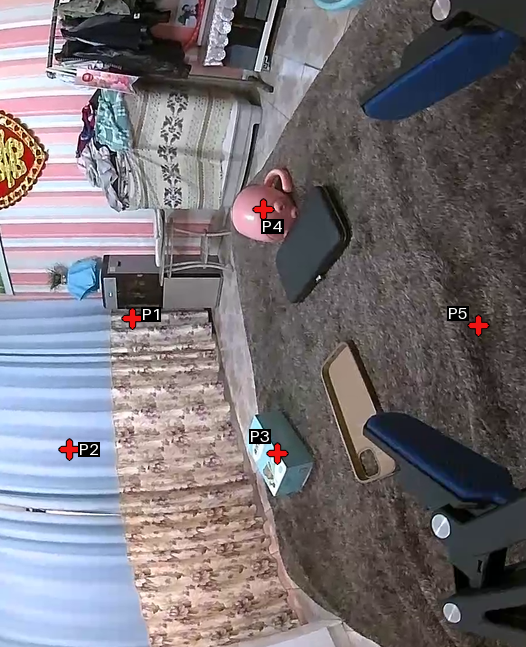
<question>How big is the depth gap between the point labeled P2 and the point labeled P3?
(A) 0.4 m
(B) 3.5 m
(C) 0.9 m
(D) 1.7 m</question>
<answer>D</answer>
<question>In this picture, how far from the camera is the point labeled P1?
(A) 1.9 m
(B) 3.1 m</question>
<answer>B</answer>
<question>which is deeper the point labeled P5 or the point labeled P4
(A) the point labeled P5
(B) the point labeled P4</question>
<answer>B</answer>
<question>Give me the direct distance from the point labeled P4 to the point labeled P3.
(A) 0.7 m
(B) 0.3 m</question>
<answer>B</answer>
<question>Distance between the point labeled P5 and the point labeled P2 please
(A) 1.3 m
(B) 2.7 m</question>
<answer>B</answer>
